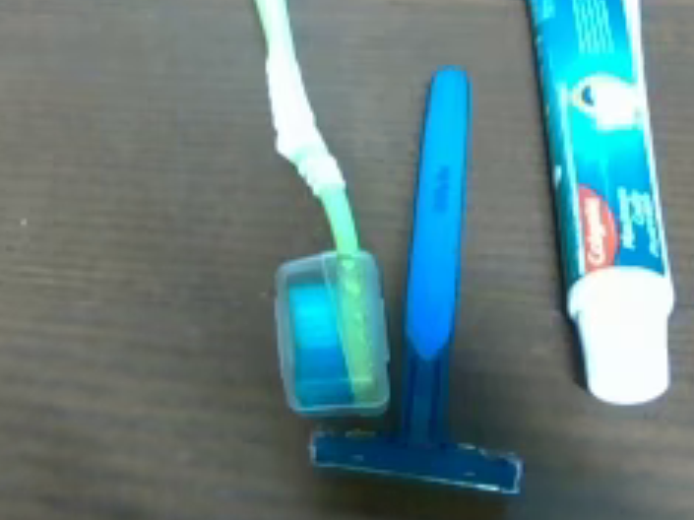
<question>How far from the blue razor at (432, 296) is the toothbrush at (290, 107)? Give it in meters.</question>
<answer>0.072 meters</answer>
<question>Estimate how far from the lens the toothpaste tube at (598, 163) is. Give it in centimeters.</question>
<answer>22.7 centimeters</answer>
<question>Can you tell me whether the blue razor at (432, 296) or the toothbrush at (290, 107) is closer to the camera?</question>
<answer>The blue razor</answer>
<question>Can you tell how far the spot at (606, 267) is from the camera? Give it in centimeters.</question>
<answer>21.1 centimeters</answer>
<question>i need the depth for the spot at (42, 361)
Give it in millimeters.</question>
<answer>215 millimeters</answer>
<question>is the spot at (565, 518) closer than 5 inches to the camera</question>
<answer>No</answer>
